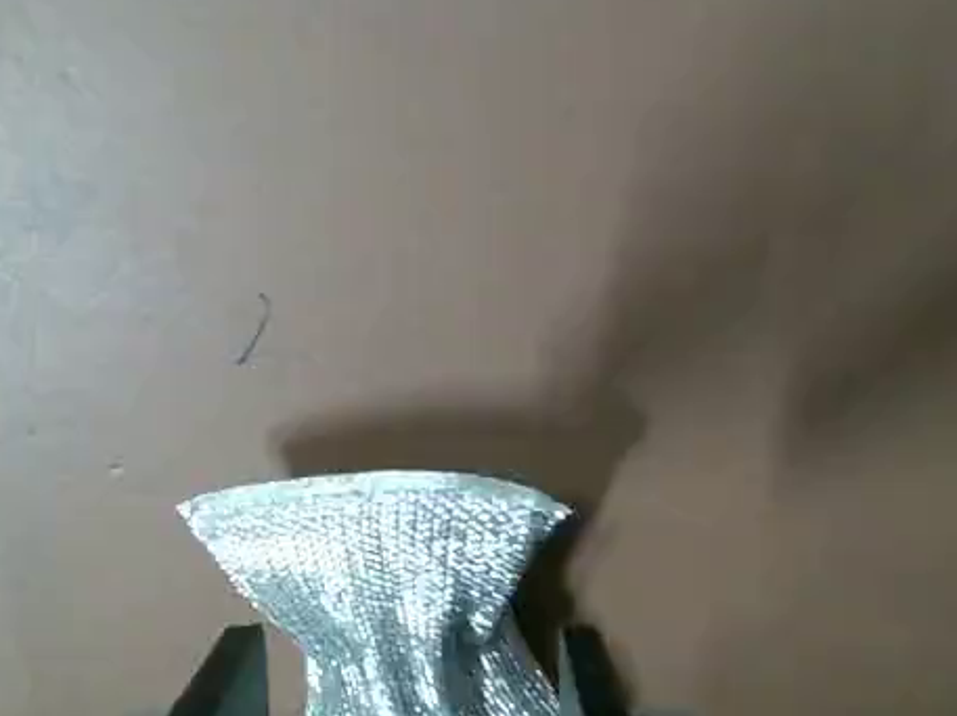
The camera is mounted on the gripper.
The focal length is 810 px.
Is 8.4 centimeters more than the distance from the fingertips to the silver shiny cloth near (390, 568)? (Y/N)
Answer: Y
